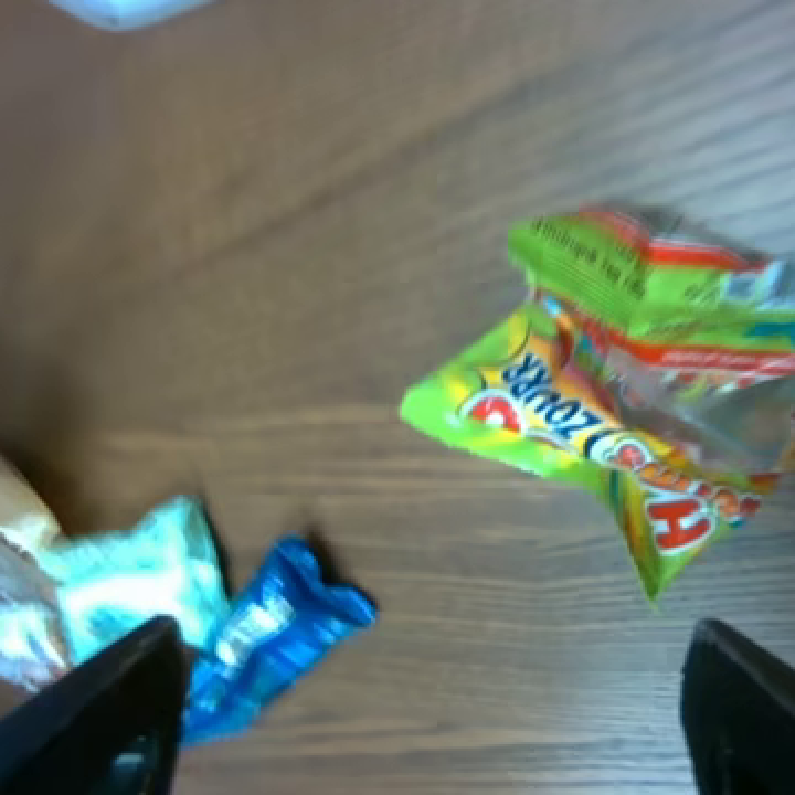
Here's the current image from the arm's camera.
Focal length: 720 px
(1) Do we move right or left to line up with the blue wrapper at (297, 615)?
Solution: left
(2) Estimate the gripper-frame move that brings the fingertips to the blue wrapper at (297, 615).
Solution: Left 6.6cm, down 17.0cm, forward 19.9cm.
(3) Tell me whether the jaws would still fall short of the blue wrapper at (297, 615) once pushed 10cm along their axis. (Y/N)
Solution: Y.
